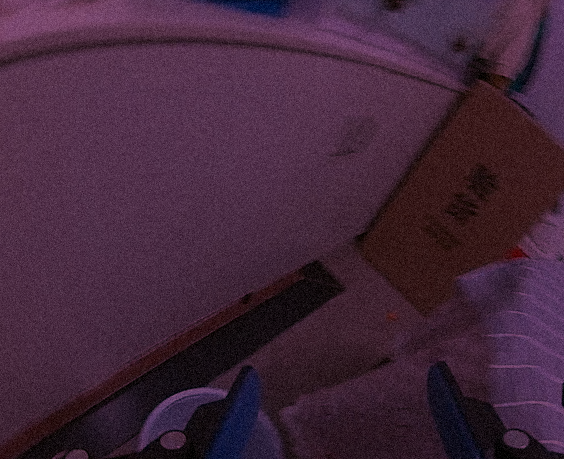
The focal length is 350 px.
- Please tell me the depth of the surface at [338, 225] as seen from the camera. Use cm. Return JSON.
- {"result_cm": 111.0}
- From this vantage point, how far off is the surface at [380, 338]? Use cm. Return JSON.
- {"result_cm": 110.0}
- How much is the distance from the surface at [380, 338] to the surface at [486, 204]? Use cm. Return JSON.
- {"result_cm": 58.2}
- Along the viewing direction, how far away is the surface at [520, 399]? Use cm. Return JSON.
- {"result_cm": 19.4}
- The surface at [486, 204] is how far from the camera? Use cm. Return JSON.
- {"result_cm": 99.1}
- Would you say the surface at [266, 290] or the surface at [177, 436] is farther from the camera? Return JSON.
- {"result": "surface at [266, 290]"}
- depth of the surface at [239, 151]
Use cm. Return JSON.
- {"result_cm": 53.4}
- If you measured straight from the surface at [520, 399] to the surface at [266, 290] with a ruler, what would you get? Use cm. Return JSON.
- {"result_cm": 92.7}
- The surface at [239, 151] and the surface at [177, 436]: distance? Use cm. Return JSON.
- {"result_cm": 49.3}
